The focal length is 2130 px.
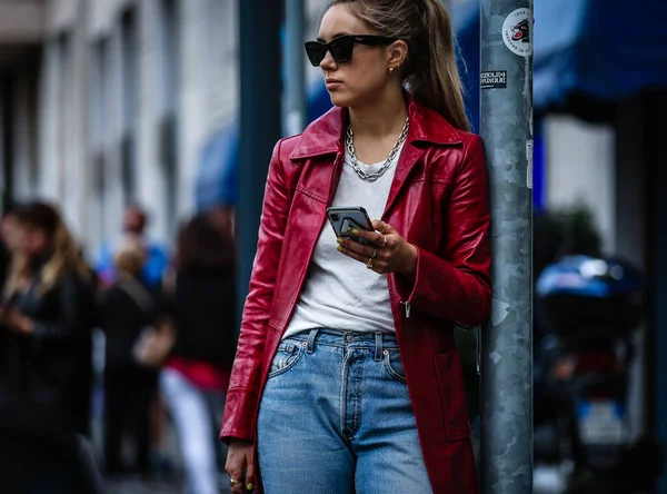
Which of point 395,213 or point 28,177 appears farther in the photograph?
point 28,177

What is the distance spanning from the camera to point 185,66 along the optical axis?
114ft

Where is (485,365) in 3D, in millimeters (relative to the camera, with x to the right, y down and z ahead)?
(382, 298, 5363)

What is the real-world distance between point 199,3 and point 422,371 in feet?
93.0

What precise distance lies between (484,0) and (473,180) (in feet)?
1.72

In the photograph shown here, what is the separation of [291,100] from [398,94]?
439 centimetres

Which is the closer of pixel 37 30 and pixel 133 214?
pixel 133 214

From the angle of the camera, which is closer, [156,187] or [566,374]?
[566,374]

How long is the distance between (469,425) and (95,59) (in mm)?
44616

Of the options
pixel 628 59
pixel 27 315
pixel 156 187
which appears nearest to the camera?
pixel 628 59

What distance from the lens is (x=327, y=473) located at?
514cm

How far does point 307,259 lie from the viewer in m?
5.23

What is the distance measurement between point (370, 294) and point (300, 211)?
0.32m

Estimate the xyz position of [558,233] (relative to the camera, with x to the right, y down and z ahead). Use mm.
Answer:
(1557, -96, 14714)

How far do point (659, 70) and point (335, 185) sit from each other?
524 cm

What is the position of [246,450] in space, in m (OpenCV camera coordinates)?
(-0.22, 0.51, 5.38)

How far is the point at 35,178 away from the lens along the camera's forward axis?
6801 centimetres

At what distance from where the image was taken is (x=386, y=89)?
535 centimetres

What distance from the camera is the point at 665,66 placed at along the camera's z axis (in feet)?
33.7

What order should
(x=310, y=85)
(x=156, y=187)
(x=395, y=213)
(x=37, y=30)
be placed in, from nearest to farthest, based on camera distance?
(x=395, y=213) < (x=310, y=85) < (x=156, y=187) < (x=37, y=30)

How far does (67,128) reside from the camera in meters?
55.2

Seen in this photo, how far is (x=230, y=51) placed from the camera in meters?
30.8

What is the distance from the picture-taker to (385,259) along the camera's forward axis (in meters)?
4.69
